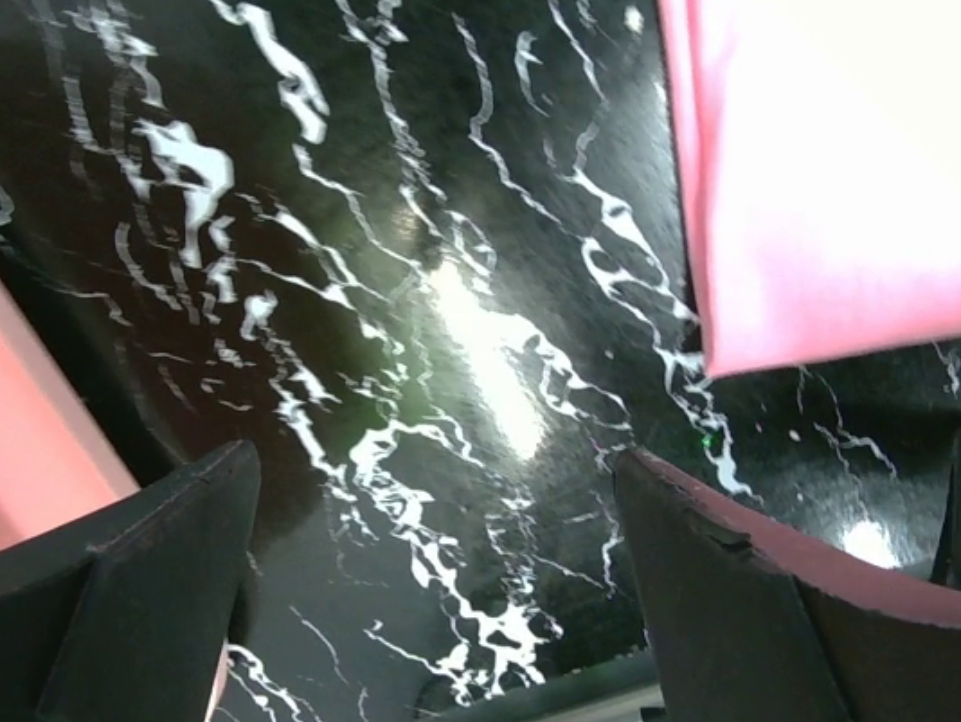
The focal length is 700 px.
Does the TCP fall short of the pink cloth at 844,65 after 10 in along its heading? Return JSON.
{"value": false}

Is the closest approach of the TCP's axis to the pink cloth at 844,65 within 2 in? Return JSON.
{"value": false}

